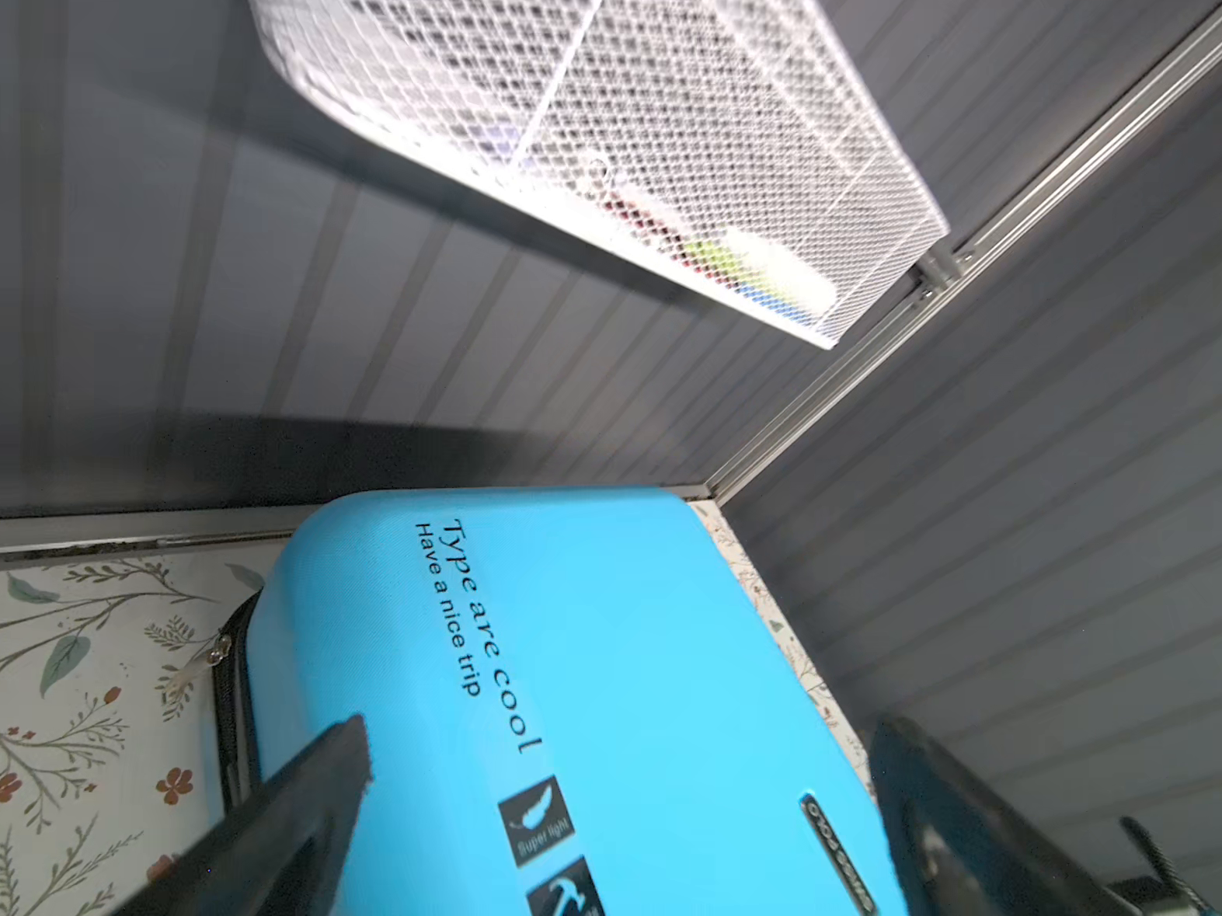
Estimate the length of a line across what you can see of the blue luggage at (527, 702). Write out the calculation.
Physical span ~ 32.8 cm
Edges: (218, 702), (809, 702)
Span in the image = 809 - 218 = 591 px
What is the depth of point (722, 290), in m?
0.29
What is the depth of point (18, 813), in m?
0.26
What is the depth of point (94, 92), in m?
0.21
